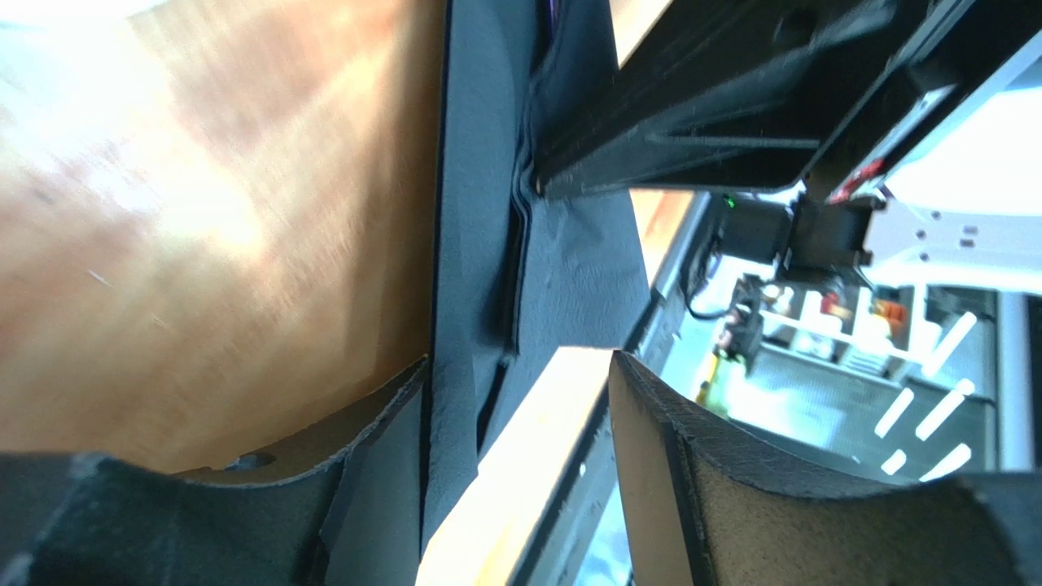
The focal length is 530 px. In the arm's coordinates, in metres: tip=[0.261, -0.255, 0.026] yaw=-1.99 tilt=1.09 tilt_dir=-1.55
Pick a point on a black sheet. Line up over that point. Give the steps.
Black sheet: pixel (540, 282)
Spot straight below the gripper: (471, 346)
Gap right in the picture ~ 0.041 m
Gap up in the picture ~ 0.004 m
Picture right, in the arm's axes = (cos(yaw), sin(yaw)) = (cos(-1.99), sin(-1.99)) = (-0.407, -0.913)
Picture up, in the arm's axes = (-sin(yaw), cos(yaw)) = (0.913, -0.407)
Move = gap right * picture right + gap up * picture up = 0.041 * (-0.407, -0.913) + 0.004 * (0.913, -0.407) = (-0.013, -0.039) m
Target = tip + move = (0.261, -0.255) + (-0.013, -0.039) = (0.248, -0.294) m
Length of the move = sqrt((-0.013)**2 + (-0.039)**2) = 0.041 m
Lined up before the move (within 0.02 m)? 0.041 >= 0.02, so no
